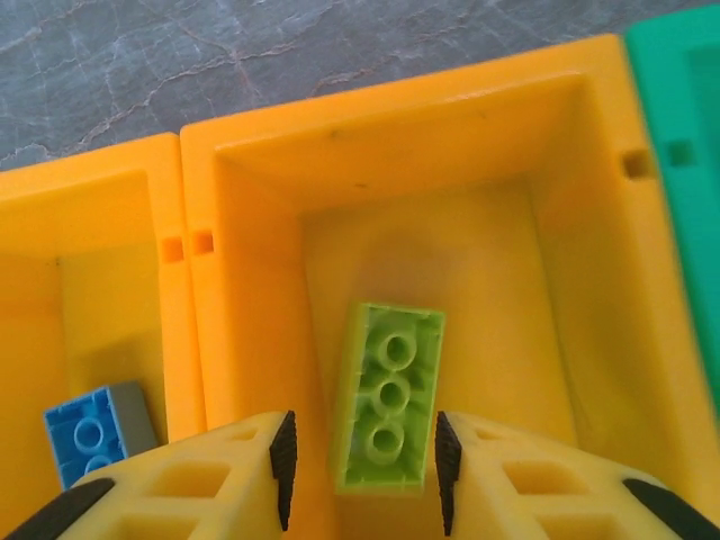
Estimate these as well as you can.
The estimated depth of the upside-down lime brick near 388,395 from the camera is 15.8 centimetres.
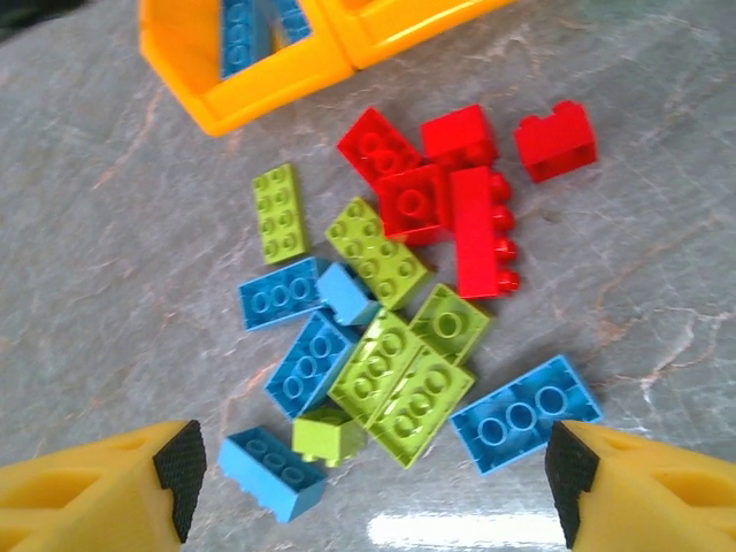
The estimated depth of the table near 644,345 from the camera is 20.6 centimetres.
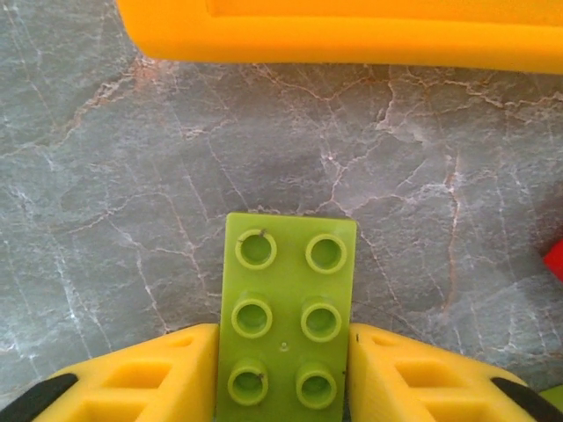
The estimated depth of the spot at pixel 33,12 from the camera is 9.0 centimetres.
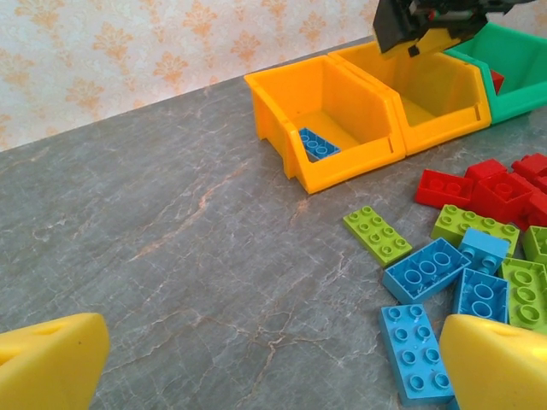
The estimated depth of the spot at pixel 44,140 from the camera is 51.7 centimetres.
